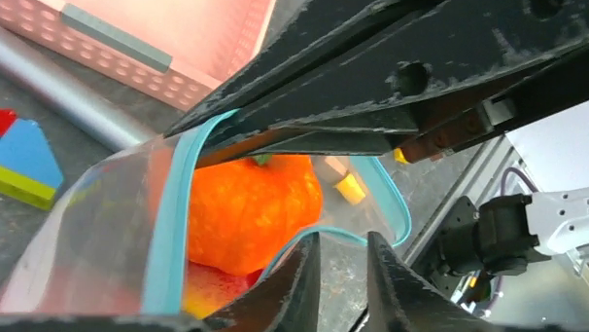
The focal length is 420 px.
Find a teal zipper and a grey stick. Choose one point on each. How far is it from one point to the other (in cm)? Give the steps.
Teal zipper: at (168, 222), depth ≈ 10.0 cm
Grey stick: at (37, 76), depth ≈ 33.4 cm
Gap across the image ≈ 22.9 cm
Depth gap = 33.4 - 10.0 = 23.4 cm
Distance = √(gap across the image² + depth gap²) = √(22.9² + 23.4²) = 32.7 cm
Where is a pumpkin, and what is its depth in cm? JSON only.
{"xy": [241, 210], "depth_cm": 17.4}
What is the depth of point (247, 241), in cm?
17.6
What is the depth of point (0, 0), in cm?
31.8
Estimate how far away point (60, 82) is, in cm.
34.1
